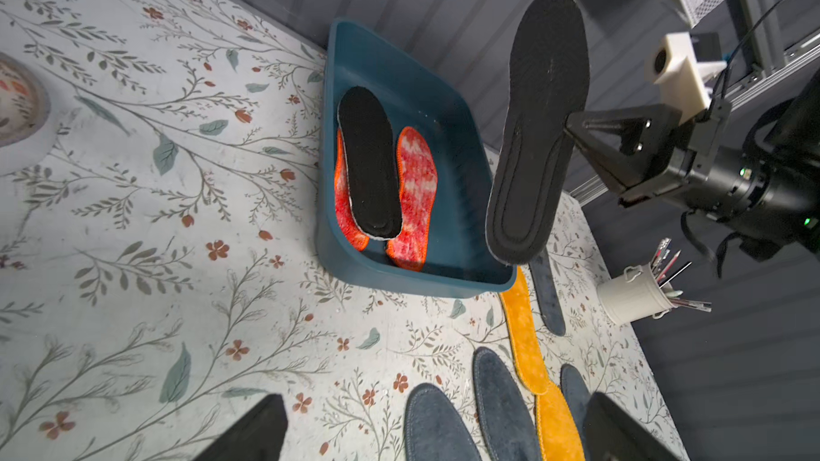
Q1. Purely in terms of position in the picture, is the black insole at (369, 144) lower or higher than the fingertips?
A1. higher

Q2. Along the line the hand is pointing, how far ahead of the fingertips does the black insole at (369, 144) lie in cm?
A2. 32.9 cm

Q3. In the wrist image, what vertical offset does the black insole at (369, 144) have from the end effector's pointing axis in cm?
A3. 1.1 cm up

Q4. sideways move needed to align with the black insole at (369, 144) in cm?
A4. 8.1 cm left

